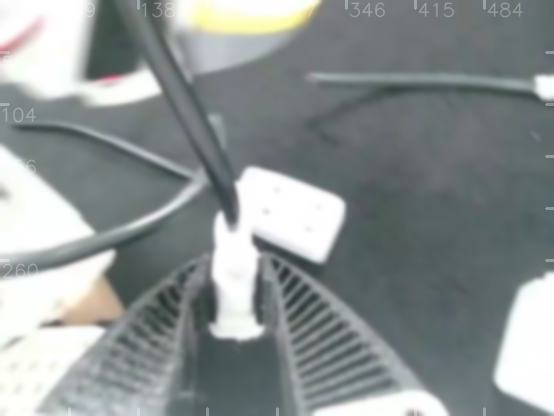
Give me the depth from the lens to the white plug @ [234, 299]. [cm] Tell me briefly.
Close to 12.8 cm.
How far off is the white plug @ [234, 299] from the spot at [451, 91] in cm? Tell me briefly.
Close to 19.1 cm.
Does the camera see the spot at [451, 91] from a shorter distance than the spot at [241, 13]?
No.
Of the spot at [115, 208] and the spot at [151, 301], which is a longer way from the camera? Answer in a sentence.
I'd go with the spot at [115, 208].
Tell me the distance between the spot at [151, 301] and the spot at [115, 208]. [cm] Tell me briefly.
Looks like 15.2 cm.
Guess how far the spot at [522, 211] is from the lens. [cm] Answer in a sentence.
It's about 23.4 cm away.
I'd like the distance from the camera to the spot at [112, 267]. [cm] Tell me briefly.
Depth: 23.5 cm.
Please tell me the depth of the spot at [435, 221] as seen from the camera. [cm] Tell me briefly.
Looks like 23.5 cm.
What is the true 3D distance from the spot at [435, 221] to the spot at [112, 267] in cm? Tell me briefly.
~16.3 cm
